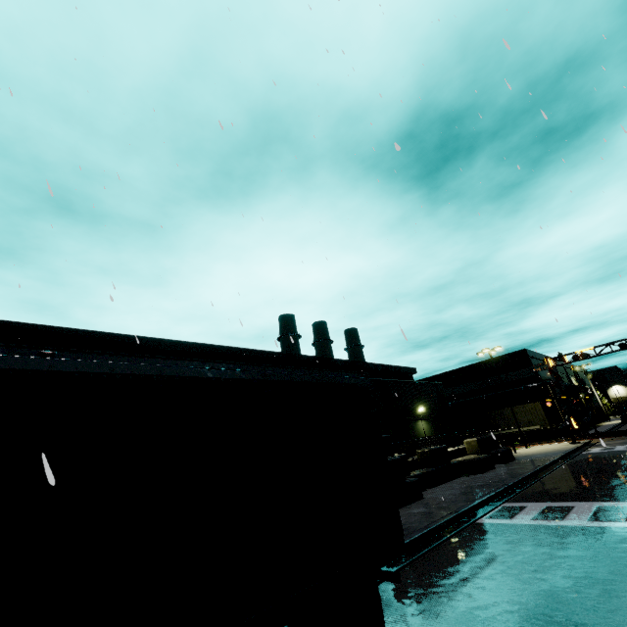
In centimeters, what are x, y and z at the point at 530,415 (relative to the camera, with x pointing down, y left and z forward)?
(1158, -2455, 3547)

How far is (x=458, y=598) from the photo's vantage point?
573 centimetres

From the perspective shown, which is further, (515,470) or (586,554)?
(515,470)

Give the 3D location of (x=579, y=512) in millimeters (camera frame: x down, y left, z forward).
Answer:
(5992, -7994, 9422)

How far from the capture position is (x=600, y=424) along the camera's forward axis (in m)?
51.5

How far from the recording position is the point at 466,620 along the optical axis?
501 centimetres

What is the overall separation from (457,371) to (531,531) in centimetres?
4127

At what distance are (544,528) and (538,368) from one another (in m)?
41.6

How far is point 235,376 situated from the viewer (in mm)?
4246

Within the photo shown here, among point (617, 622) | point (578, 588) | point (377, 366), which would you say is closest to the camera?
point (617, 622)

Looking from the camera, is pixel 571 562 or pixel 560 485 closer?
pixel 571 562

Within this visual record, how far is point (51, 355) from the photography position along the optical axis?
304 cm

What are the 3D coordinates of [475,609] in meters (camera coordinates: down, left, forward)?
(4.98, -2.73, 5.27)

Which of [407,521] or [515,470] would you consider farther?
[515,470]

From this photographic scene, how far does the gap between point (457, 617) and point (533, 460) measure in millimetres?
20046

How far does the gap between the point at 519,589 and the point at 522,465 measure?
1666 centimetres

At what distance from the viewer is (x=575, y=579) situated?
5.71m

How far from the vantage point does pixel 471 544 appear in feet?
27.2

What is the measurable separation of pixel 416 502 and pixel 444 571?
7.09m

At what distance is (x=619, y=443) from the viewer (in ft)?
81.4

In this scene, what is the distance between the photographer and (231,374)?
4.22 metres

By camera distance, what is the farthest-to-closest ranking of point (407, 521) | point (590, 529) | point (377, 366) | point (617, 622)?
1. point (377, 366)
2. point (407, 521)
3. point (590, 529)
4. point (617, 622)

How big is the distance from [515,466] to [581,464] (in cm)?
324
